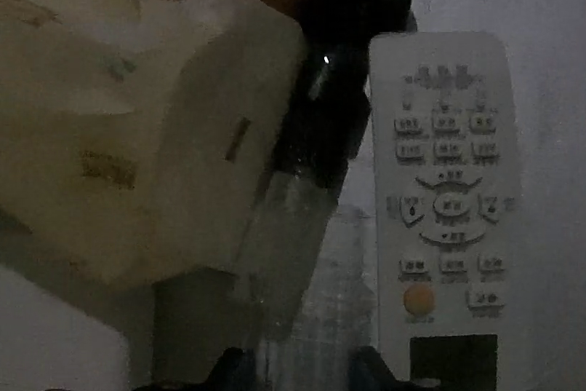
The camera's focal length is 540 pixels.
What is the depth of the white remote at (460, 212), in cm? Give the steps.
Physical size ≈ 4.7 cm
Endpoints: (377, 215), (515, 211)
Size in the image = √((515 − 377)² + (215 − 211)²) = 138 px
Depth = focal length × physical size ÷ size in the image = 540 × 4.7 ÷ 138 = 18.4 cm
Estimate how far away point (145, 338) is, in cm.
17.2
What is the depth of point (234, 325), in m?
0.180
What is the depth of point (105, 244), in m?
0.126
